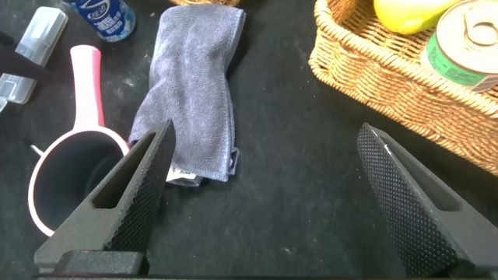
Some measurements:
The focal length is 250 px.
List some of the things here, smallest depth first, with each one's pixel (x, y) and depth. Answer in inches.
tin can: [463, 47]; 7.2 in
wicker basket: [352, 53]; 7.3 in
pink saucepan: [75, 164]; 8.9 in
gray towel: [195, 45]; 9.5 in
blue can: [113, 20]; 10.7 in
clear plastic case: [37, 43]; 11.7 in

